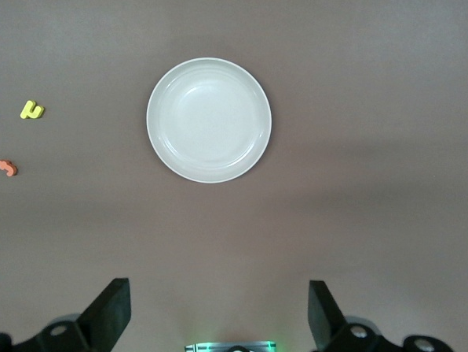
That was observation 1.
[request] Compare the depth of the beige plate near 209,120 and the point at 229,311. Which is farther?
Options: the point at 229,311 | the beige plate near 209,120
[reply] the point at 229,311
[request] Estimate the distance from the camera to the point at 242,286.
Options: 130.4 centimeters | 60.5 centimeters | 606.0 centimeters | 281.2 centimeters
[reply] 60.5 centimeters
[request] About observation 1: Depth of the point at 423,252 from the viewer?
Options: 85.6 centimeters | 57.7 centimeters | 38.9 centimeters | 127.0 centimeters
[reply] 57.7 centimeters
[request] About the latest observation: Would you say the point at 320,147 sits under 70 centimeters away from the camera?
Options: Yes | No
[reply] Yes
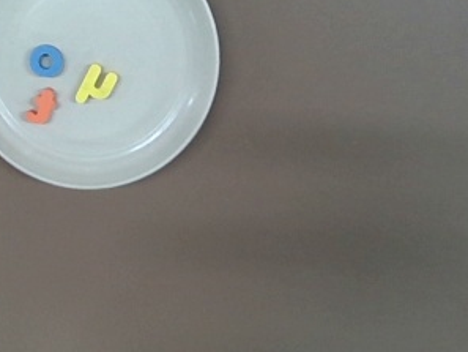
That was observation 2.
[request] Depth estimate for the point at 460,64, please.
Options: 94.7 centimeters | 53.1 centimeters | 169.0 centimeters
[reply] 53.1 centimeters
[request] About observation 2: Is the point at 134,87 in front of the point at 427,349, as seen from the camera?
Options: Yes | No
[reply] Yes
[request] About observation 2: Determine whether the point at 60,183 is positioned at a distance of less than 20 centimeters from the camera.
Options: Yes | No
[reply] No
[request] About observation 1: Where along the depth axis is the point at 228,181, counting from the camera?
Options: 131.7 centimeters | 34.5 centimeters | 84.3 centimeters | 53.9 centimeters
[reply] 53.9 centimeters
